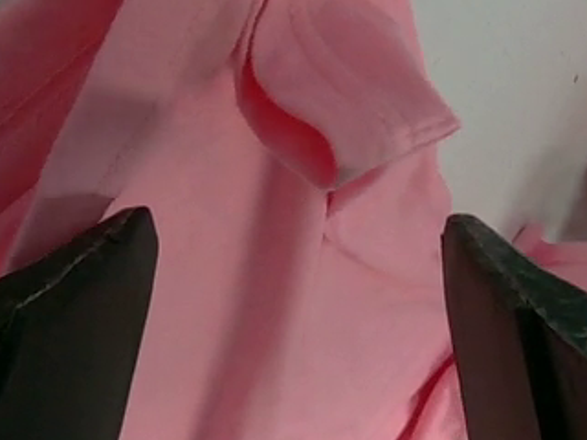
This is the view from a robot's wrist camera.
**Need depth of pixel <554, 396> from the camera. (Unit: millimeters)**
78mm

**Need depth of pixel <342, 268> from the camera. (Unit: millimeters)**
270mm

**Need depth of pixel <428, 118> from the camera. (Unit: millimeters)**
153mm

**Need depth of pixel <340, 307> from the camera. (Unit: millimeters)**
291mm

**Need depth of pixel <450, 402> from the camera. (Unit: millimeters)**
462mm

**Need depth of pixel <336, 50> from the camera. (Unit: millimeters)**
160mm

